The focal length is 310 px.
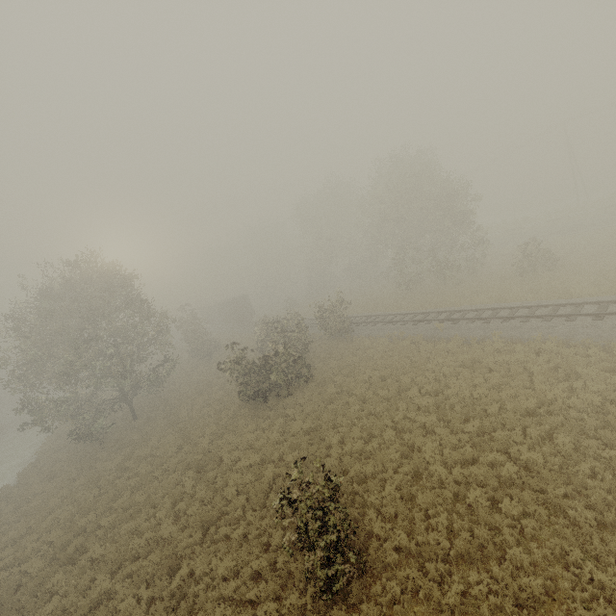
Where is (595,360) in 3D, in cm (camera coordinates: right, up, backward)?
(1219, -223, -1307)

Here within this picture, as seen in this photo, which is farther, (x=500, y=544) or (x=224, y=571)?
(x=224, y=571)

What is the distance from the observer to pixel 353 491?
37.3 feet

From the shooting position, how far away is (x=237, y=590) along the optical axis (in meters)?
9.33

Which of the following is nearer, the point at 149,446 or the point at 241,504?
the point at 241,504

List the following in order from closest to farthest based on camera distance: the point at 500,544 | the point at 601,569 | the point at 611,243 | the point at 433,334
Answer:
the point at 601,569, the point at 500,544, the point at 433,334, the point at 611,243

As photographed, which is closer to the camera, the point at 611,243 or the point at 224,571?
the point at 224,571

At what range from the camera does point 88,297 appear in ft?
76.6

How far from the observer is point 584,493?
8.28m

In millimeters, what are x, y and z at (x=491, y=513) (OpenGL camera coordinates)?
(5362, -6010, -9008)

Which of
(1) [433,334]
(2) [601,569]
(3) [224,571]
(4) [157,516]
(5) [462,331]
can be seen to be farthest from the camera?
(1) [433,334]

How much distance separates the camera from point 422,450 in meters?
11.8

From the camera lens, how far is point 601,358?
1302cm

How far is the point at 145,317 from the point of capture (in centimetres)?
2680

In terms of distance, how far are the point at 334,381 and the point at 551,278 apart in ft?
59.3

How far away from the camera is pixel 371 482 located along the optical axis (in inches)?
427

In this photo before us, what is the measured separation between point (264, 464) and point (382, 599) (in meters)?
7.27

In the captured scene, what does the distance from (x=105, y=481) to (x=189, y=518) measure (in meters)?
8.94

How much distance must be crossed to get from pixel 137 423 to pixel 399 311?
81.9 ft

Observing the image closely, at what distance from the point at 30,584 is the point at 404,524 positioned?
14879 mm

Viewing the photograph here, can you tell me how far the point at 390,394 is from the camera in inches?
640

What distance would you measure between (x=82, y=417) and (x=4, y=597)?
495 inches
